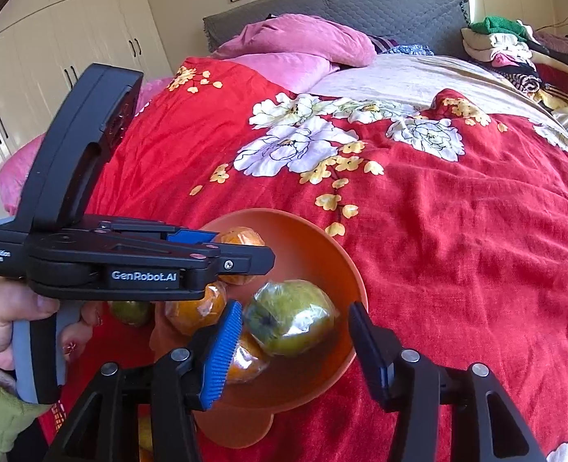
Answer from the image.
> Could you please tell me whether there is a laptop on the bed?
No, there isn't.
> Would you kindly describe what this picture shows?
A hand holds a black and grey gripper device over a bowl of wrapped, fruit-like items on a bed with red floral bedding, with pink pillows and a pile of folded clothes behind.
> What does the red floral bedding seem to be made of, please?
It seems to be made of soft woven fabric.
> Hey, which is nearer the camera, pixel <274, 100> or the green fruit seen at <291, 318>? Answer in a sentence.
Between pixel <274, 100> and the green fruit seen at <291, 318>, the one more in the foreground is the green fruit seen at <291, 318>.
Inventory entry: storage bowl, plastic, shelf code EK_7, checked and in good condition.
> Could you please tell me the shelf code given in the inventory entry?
EK_7
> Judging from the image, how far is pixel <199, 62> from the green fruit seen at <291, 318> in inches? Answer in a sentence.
Going straight from pixel <199, 62> to the green fruit seen at <291, 318> covers 20.0 inches.
